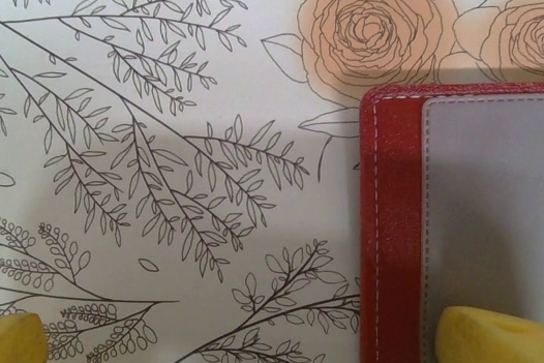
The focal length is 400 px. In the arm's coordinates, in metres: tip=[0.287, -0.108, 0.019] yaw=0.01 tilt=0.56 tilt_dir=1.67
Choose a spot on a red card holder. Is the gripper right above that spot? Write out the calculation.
Red card holder: pixel (391, 109)
Where the gripper would land: (244, 321)
Error right in the image: about 0.035 m
Error up in the image: about 0.050 m
Image right, in the arm's axes = (cos(yaw), sin(yaw)) = (cos(0.01), sin(0.01)) = (1.000, 0.010)
Image up, in the arm's axes = (-sin(yaw), cos(yaw)) = (-0.010, 1.000)
Move = error right * image right + error up * image up = 0.035 * (1.000, 0.010) + 0.050 * (-0.010, 1.000) = (0.035, 0.050) m
New position = tip + move = (0.287, -0.108) + (0.035, 0.050) = (0.322, -0.058) m
Distance to move = sqrt(0.035^2 + 0.050^2) = 0.061 m
Lined up (within 0.02 m)? 0.061 >= 0.02, so no
